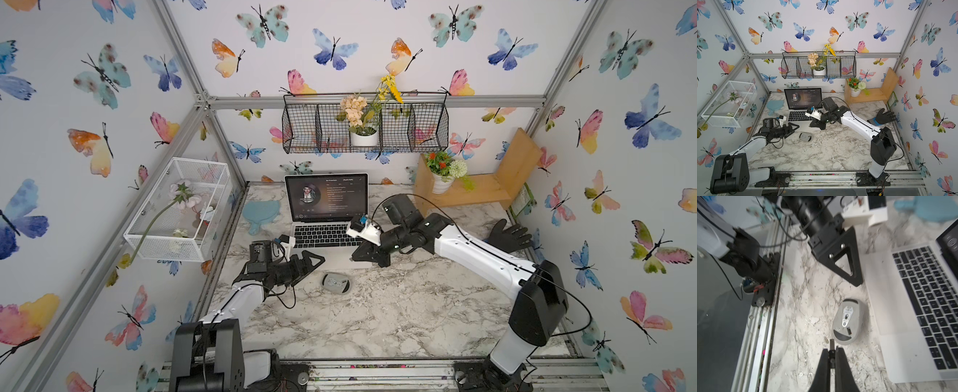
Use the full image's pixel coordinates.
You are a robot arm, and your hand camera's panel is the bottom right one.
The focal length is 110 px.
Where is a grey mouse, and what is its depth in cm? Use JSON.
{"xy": [849, 321], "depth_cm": 24.6}
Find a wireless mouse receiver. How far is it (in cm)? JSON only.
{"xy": [832, 343], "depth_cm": 10.6}
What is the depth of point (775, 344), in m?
0.303
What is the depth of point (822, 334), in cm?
28.6
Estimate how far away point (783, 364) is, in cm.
27.9
